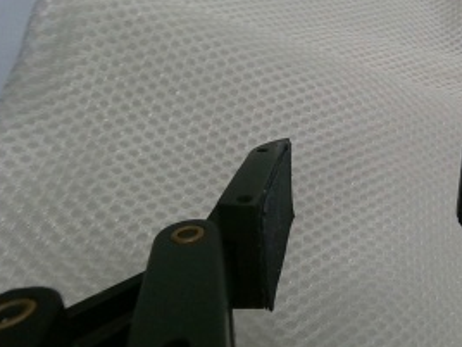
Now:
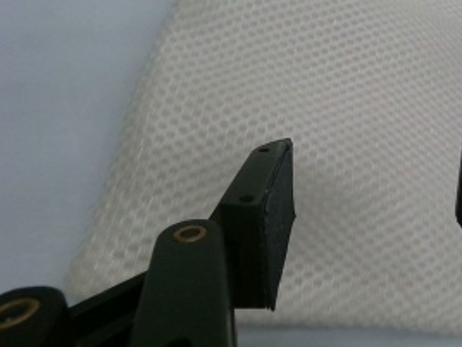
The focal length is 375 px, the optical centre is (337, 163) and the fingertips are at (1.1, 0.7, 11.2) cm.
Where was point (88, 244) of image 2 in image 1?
[70, 248]
